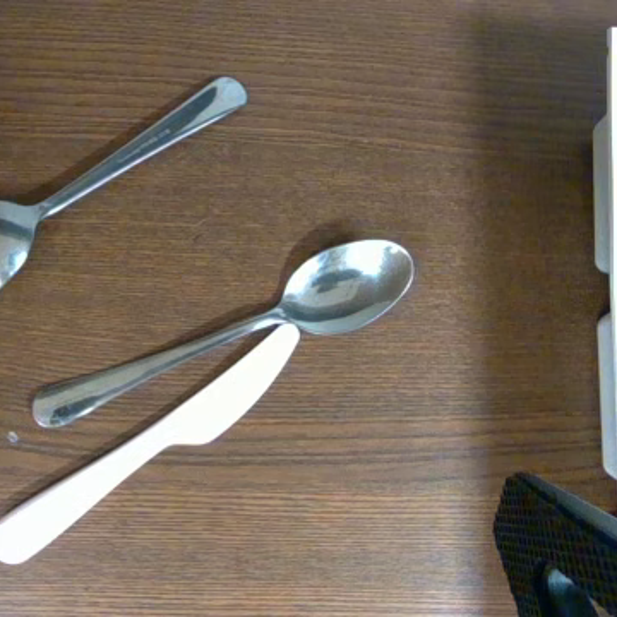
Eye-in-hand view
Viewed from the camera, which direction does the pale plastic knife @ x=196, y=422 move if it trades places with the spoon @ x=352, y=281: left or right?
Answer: right
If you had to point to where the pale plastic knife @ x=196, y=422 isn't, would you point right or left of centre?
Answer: right
